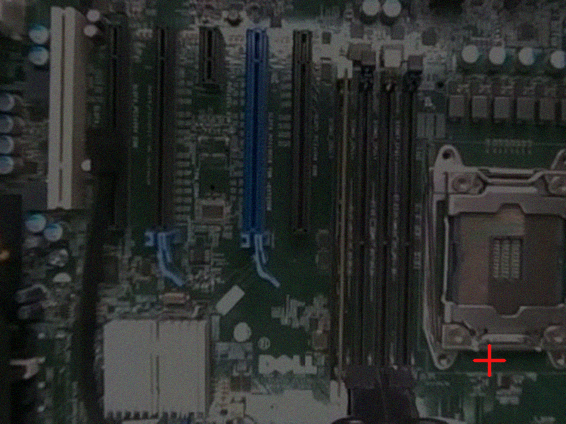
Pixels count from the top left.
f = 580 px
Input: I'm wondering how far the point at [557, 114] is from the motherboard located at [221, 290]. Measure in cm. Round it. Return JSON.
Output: {"estimate_cm": 17}
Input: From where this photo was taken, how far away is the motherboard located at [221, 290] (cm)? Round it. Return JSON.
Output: {"estimate_cm": 27}
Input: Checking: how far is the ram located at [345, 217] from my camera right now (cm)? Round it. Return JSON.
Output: {"estimate_cm": 26}
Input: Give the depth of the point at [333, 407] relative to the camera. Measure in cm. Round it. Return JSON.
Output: {"estimate_cm": 27}
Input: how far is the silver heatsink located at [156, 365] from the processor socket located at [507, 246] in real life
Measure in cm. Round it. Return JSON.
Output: {"estimate_cm": 17}
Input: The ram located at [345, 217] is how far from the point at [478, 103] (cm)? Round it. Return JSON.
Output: {"estimate_cm": 8}
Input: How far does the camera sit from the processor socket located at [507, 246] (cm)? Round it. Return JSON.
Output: {"estimate_cm": 26}
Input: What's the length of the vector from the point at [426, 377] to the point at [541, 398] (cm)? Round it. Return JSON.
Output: {"estimate_cm": 6}
